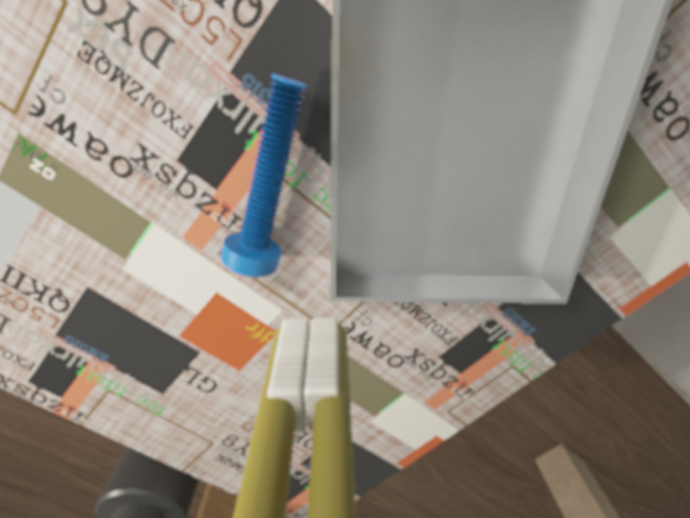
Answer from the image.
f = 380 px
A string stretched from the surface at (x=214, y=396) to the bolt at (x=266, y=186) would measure 0.211 meters.
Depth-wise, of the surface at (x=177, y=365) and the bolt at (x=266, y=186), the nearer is the bolt at (x=266, y=186).
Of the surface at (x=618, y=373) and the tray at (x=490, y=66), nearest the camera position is the tray at (x=490, y=66).
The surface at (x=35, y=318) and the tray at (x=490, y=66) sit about 0.368 meters from each other.
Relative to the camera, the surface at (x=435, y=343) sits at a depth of 0.312 meters.
